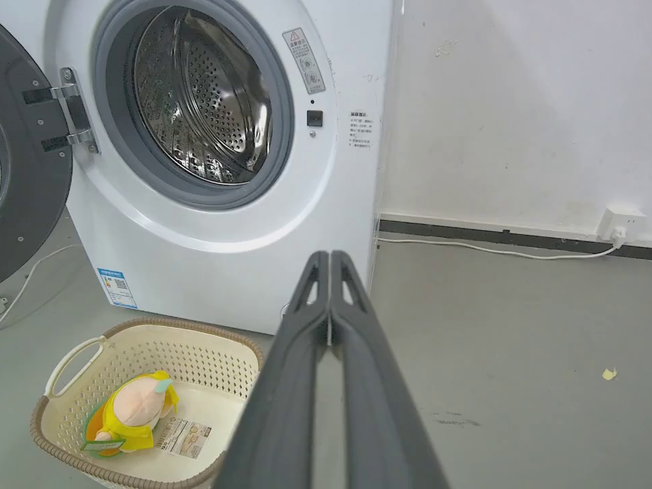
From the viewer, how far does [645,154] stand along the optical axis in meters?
0.839

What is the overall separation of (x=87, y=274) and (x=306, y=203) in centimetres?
79.0

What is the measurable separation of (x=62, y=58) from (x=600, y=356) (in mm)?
1154

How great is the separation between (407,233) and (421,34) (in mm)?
566

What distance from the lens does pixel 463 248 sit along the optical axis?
1.049 meters

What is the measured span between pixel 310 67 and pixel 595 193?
920 mm

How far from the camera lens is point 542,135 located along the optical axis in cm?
87.3

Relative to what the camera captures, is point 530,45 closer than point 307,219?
No

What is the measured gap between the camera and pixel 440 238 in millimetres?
1084

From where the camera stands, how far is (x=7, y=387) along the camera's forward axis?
0.634 meters

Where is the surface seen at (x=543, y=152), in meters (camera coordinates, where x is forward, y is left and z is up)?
(0.893, -0.588, 0.249)

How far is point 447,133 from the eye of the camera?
3.023 feet

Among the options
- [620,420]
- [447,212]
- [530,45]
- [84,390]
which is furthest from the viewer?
[447,212]

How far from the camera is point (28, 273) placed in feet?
3.106

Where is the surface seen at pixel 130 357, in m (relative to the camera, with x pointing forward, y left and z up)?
(0.588, 0.352, -0.203)

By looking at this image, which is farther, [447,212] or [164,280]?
[447,212]

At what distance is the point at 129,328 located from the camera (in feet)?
1.882

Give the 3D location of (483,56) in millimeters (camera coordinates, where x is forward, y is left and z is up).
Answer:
(807, -386, 463)

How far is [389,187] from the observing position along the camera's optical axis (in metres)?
1.037

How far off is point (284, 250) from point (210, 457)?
0.356m

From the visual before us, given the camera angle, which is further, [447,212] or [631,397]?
[447,212]

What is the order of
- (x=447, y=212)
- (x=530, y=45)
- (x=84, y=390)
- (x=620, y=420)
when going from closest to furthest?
(x=84, y=390)
(x=620, y=420)
(x=530, y=45)
(x=447, y=212)

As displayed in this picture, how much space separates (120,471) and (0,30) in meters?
0.659
